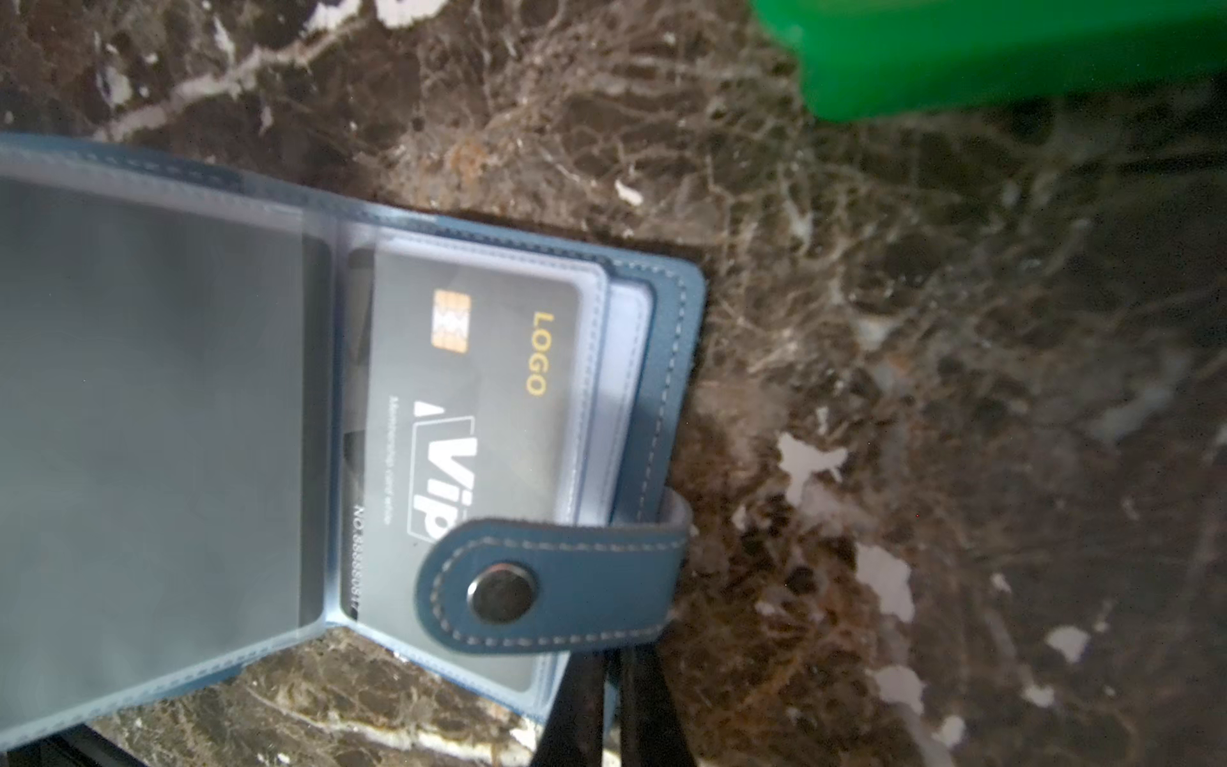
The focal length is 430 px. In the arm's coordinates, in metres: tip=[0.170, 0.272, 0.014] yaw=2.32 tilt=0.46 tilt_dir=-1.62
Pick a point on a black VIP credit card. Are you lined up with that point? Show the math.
Black VIP credit card: pixel (491, 372)
Spot straight below the gripper: (611, 632)
Gap right in the image ≈ -0.023 m
Gap up in the image ≈ 0.055 m
Image right, in the arm's axes = (cos(yaw), sin(yaw)) = (cos(2.32), sin(2.32)) = (-0.681, 0.732)
Image up, in the arm's axes = (-sin(yaw), cos(yaw)) = (-0.732, -0.681)
Move = gap right × image right + gap up × image up = -0.023 × (-0.681, 0.732) + 0.055 × (-0.732, -0.681) = (-0.025, -0.054) m
Goal = tip + move = (0.170, 0.272) + (-0.025, -0.054) = (0.145, 0.218) m
Length of the move = √((-0.025)² + (-0.054)²) = 0.060 m
Lined up (within 0.02 m)? 0.060 ≥ 0.02, so no
